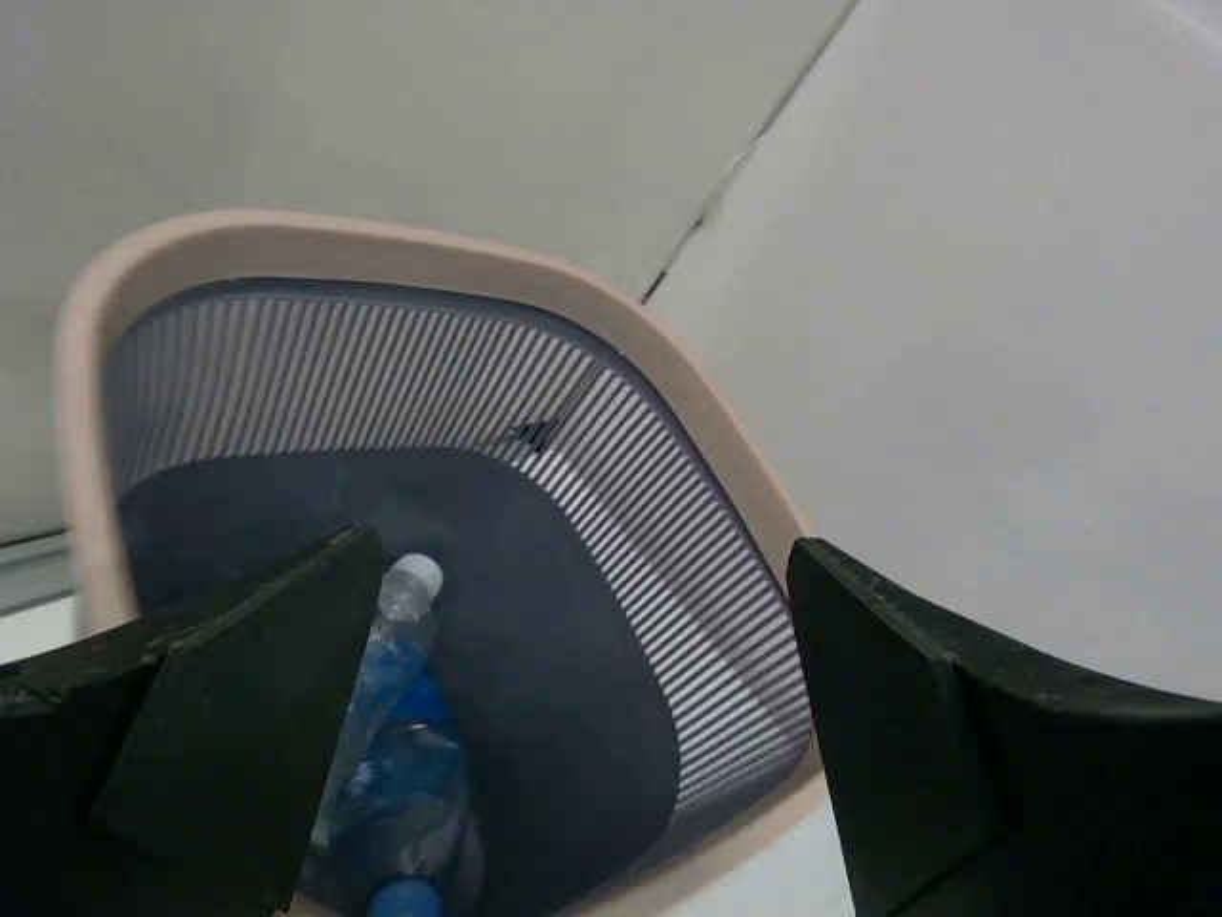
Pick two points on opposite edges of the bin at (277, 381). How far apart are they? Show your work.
Actual size ≈ 26.1 cm
Edges: (87, 271), (822, 796)
Apparent size = √((822 − 87)² + (796 − 271)²) = 903 px
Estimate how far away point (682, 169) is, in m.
0.576
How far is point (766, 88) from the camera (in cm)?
55.7
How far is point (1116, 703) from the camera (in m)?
0.065
